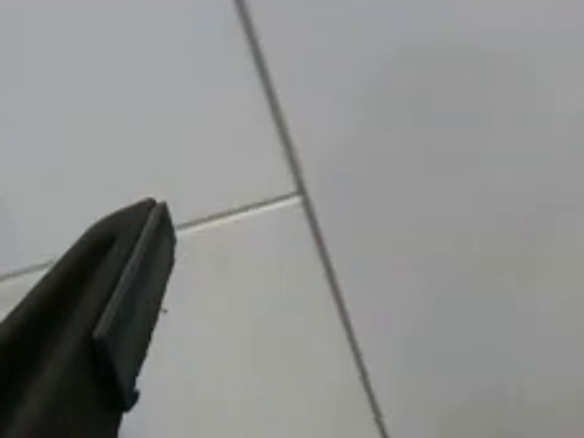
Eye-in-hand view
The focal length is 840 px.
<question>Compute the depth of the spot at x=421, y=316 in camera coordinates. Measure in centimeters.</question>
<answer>~44.5 cm</answer>
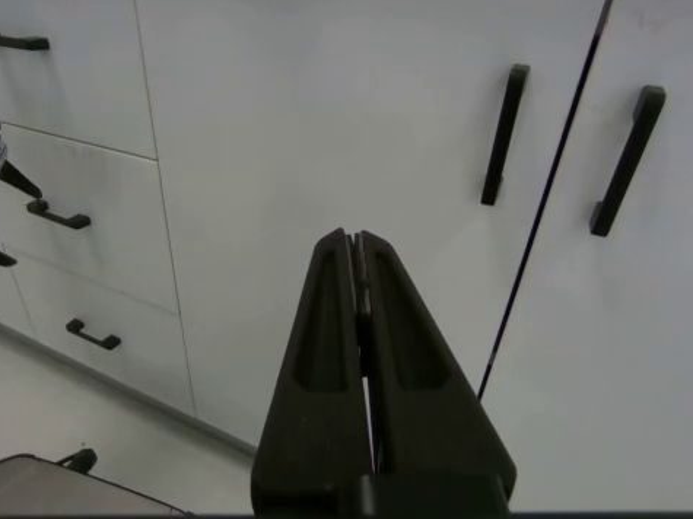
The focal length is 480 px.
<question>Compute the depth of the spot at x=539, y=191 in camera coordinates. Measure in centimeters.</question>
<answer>~38.5 cm</answer>
